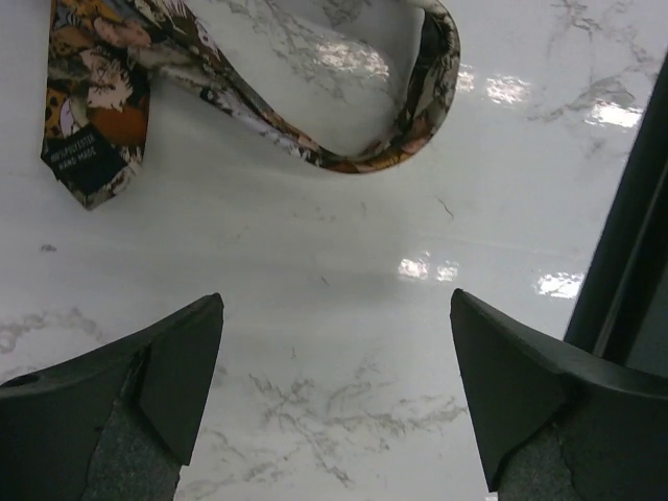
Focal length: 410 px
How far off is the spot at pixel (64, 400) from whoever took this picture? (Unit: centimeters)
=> It's about 6.5 centimeters away.
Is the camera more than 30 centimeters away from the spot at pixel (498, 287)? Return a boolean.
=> false
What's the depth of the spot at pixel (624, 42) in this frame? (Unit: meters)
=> Approximately 0.167 meters.
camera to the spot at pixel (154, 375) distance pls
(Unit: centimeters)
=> Roughly 9.6 centimeters from the viewpoint.
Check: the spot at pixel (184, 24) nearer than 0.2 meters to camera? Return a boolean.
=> true
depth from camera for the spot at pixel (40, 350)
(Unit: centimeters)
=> About 17.2 centimeters from the camera.
